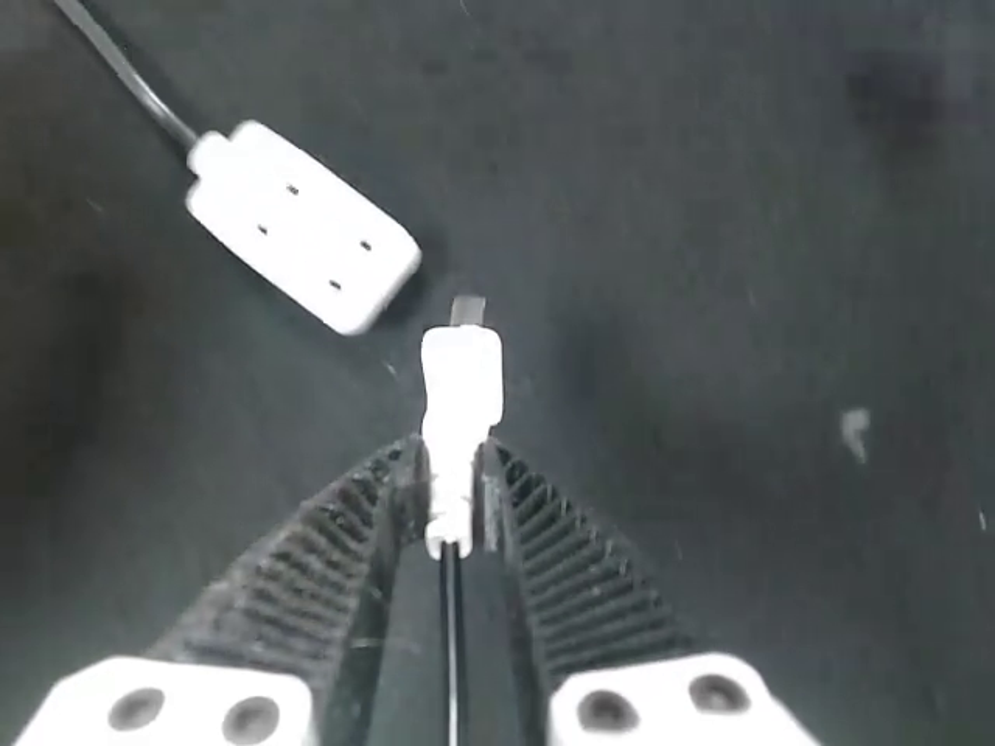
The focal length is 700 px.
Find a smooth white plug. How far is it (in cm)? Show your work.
Pixel: (268, 201)
Edges: (195, 144), (392, 297)
Span in the image = sqrt((392 - 195)^2 + (297 - 144)^2) = 249 px
True span: about 5.9 cm
Depth = focal length * true span / span in the image = 700 * 5.9 / 249 = 16.6 cm
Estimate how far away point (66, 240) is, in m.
0.180
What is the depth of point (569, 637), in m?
0.083
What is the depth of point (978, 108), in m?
0.196
